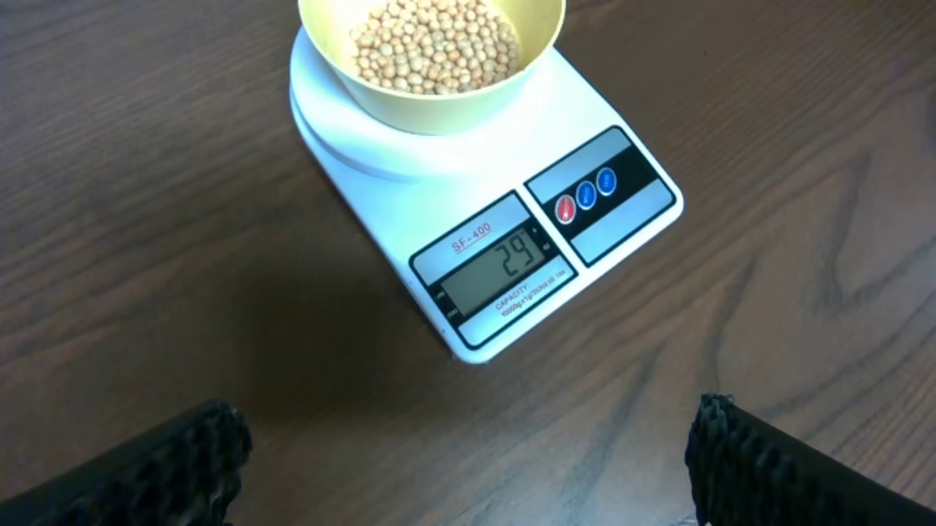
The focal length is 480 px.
What lateral offset separates the display from the gripper's fingertips? Right by 0.021 meters.
Give the horizontal offset in the image from the fingertips to the white scale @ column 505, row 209. Right by 0.018 meters.
What's the remaining forward stroke to the white scale? Roughly 0.161 meters.
What's the distance between the gripper's fingertips and the bowl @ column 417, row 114? Roughly 0.153 meters.
